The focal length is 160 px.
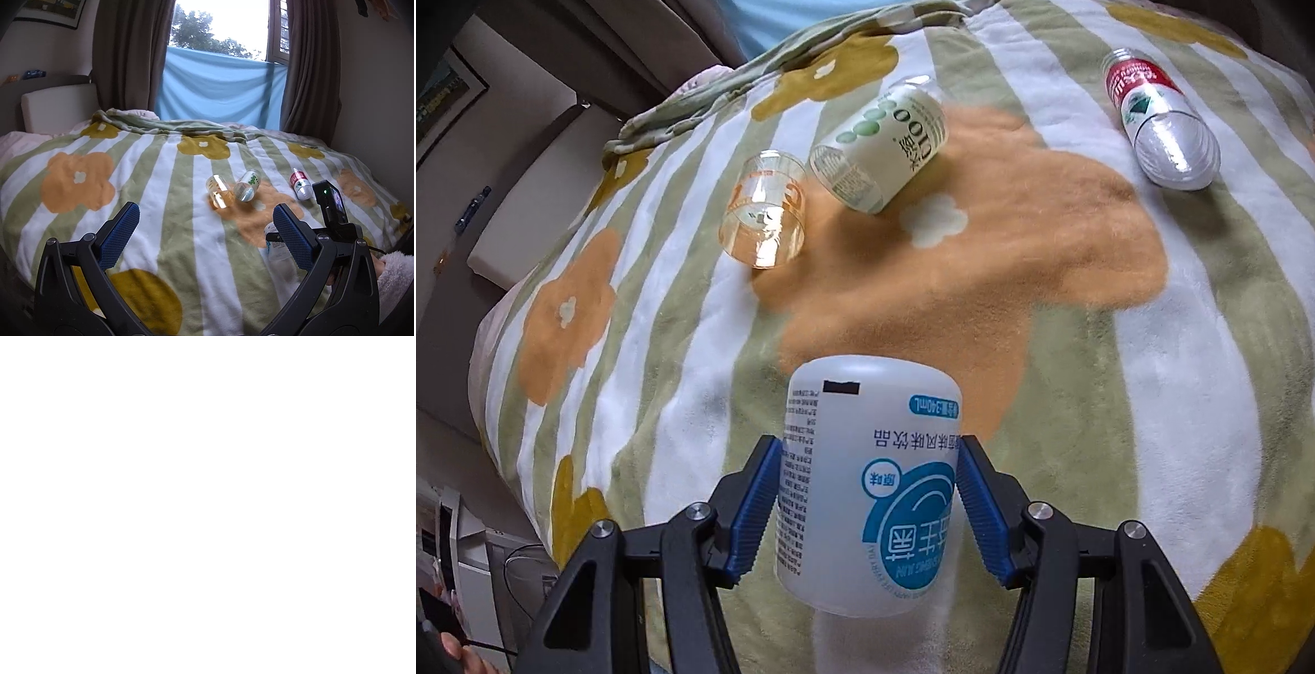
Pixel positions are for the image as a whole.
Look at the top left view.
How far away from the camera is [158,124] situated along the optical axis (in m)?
0.81

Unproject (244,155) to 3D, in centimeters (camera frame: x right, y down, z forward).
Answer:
(16.1, -1.5, 68.7)

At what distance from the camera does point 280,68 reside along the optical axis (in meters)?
1.12

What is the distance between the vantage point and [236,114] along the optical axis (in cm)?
127.2

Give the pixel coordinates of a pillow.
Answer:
[60, 106]

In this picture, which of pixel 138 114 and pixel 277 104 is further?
pixel 277 104

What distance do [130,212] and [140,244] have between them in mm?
223

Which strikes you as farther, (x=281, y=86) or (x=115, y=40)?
(x=281, y=86)

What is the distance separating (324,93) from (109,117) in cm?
160.3

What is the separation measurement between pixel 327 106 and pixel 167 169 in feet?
4.66

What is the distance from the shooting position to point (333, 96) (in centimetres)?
101.3

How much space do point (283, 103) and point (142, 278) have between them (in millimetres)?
1377

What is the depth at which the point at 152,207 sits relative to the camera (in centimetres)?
36.1

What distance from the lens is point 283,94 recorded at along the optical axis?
114.2 cm

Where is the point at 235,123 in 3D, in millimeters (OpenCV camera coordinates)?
(193, -248, 1088)

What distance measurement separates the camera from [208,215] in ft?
1.21

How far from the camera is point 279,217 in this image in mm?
101

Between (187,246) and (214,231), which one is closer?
(187,246)
